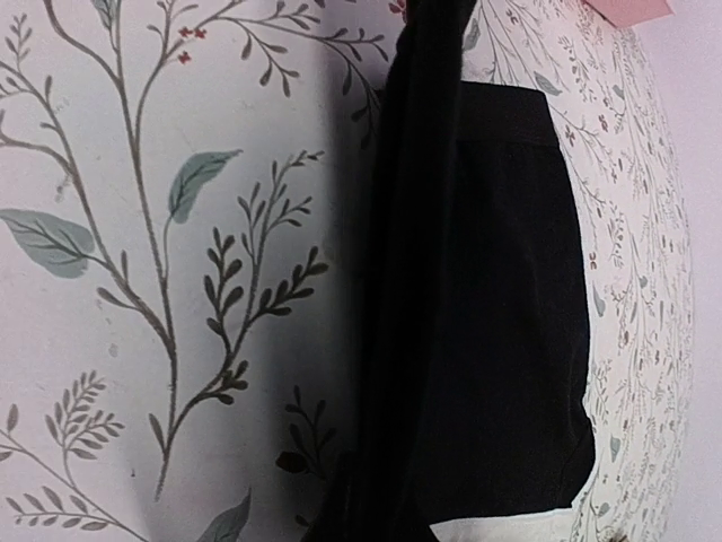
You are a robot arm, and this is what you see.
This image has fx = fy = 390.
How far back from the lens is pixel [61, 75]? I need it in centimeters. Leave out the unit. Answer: 7.8
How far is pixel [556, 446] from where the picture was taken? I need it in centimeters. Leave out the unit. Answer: 16.9
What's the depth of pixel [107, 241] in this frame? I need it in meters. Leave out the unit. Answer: 0.086
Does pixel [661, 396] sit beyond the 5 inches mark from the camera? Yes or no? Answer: Yes
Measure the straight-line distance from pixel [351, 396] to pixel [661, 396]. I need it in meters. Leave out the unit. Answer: 0.394
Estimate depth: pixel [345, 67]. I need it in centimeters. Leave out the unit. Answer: 12.9
